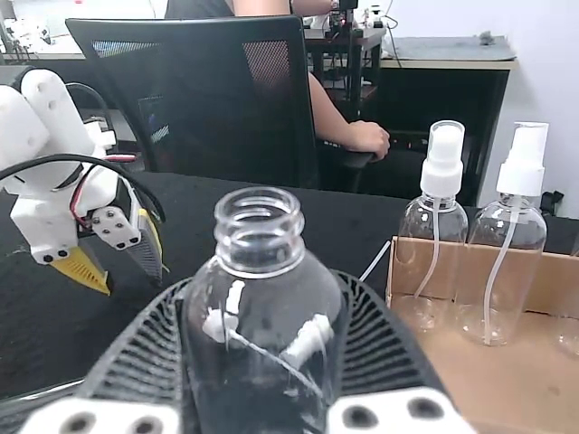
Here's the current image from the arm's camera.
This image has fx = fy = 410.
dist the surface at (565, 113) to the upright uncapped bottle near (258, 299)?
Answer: 2.09 metres
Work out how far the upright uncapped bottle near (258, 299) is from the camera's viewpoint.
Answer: 0.10 metres
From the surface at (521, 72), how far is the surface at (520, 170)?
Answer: 2.00 metres
